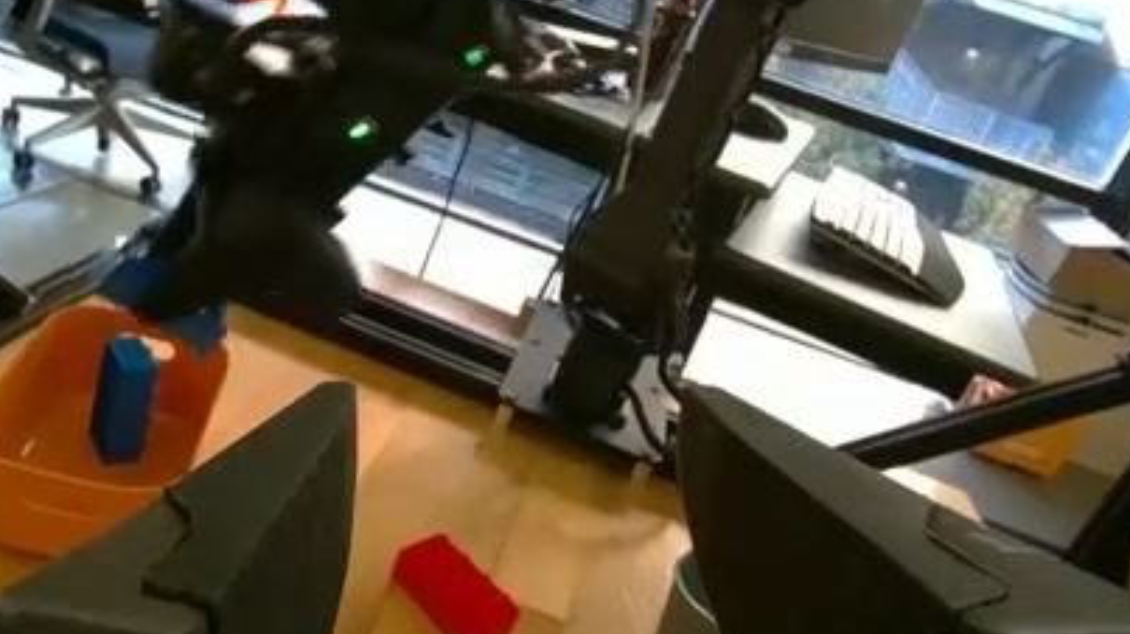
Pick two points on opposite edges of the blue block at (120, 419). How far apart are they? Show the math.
Actual span ≈ 7.2 cm
Edges: (111, 465), (137, 338)
Apparent span = √((137 − 111)² + (465 − 338)²) = 130 px
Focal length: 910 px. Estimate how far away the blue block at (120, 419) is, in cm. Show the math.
Depth = focal length × actual span / apparent span = 910 × 7.2 / 130 = 50.4 cm
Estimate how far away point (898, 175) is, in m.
3.302
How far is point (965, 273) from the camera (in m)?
1.232
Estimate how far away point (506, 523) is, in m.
0.572
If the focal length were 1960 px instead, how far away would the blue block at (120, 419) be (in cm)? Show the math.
Depth = focal length × actual span / apparent span = 1960 × 7.2 / 130 = 108.6 cm
